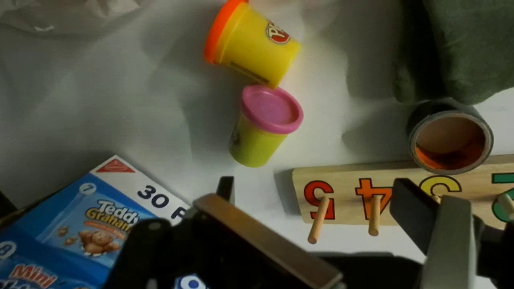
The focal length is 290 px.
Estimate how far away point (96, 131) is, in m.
0.35
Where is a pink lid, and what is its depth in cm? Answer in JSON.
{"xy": [270, 107], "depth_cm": 22.5}
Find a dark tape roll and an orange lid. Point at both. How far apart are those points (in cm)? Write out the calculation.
Dark tape roll: at (448, 129), depth ≈ 20.5 cm
Orange lid: at (209, 47), depth ≈ 19.6 cm
Difference in the image plane ≈ 17.3 cm
Depth difference = 20.5 - 19.6 = 0.9 cm
Total distance = sqrt(difference in the image plane^2 + depth difference^2) = sqrt(17.3^2 + 0.9^2) = 17.3 cm
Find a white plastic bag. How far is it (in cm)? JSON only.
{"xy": [40, 16], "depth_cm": 27.0}
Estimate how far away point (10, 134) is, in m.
0.41
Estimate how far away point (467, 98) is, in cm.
17.2
